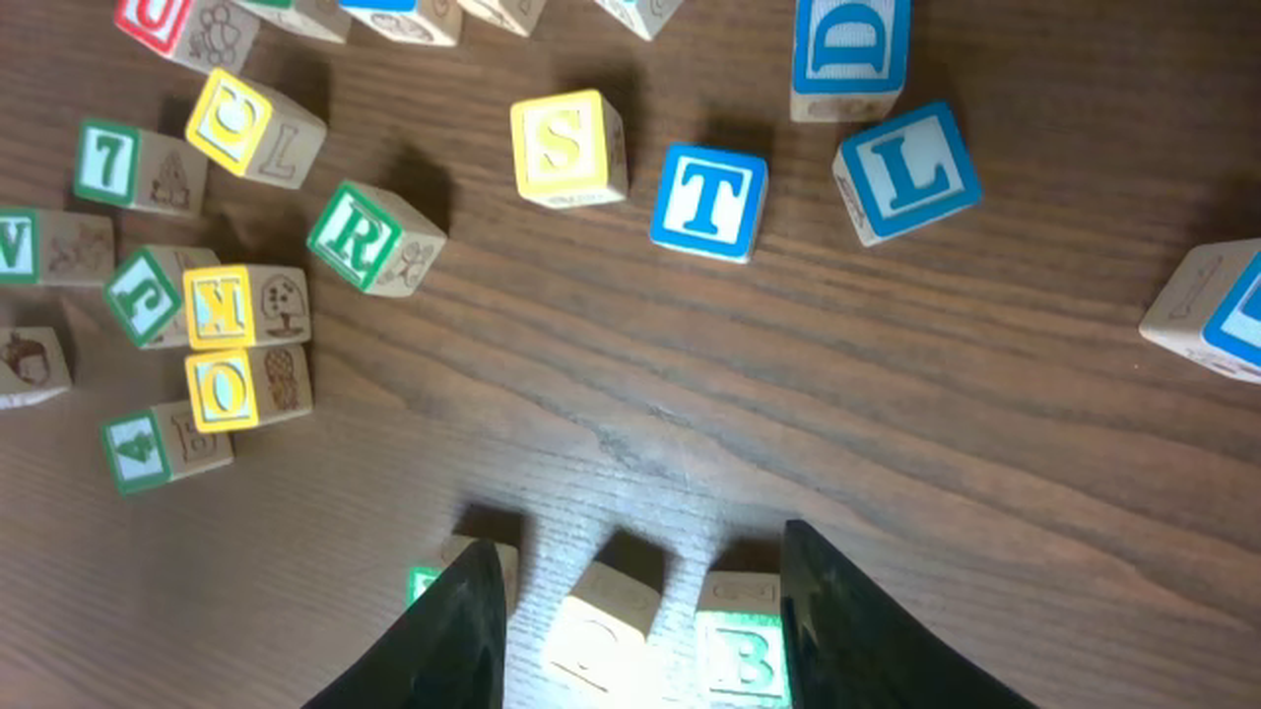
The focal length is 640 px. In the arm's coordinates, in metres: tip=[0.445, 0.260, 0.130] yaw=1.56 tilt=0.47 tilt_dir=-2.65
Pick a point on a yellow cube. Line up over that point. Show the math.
Yellow cube: at (601, 635)
Going straight down, the gripper lands at: (716, 441)
Gap right in the image ≈ -0.034 m
Gap up in the image ≈ -0.061 m
Image right, in the arm's axes = (cos(yaw), sin(yaw)) = (cos(1.56), sin(1.56)) = (0.011, 1.000)
Image up, in the arm's axes = (-sin(yaw), cos(yaw)) = (-1.000, 0.011)
Move = gap right × image right + gap up × image up = -0.034 × (0.011, 1.000) + (-0.061) × (-1.000, 0.011) = (0.061, -0.035) m
Target = tip + move = (0.445, 0.260) + (0.061, -0.035) = (0.506, 0.225) m
Length of the move = √(0.061² + (-0.035)²) = 0.070 m
Already lined up (within 0.02 m)? 0.070 ≥ 0.02, so no
